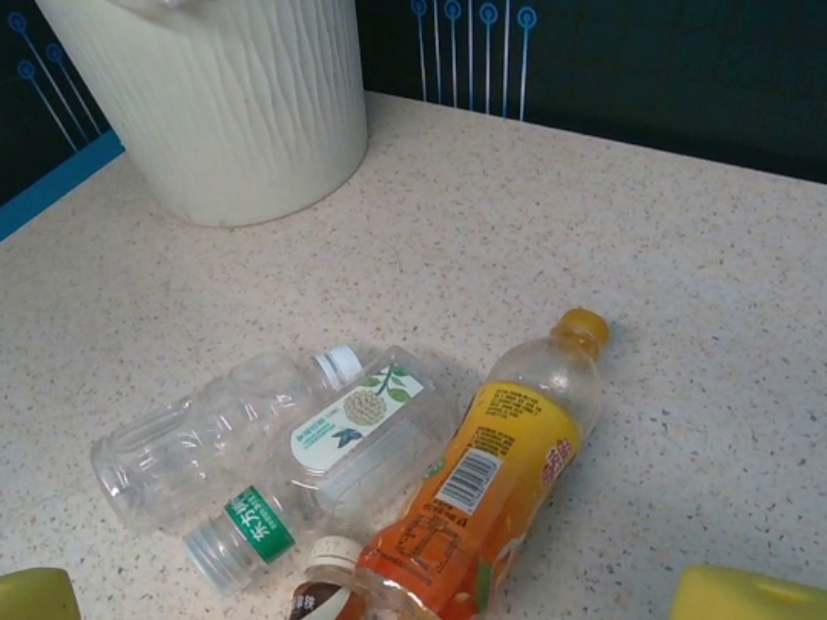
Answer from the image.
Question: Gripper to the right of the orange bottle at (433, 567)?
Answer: no

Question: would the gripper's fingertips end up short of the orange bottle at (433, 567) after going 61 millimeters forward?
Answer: yes

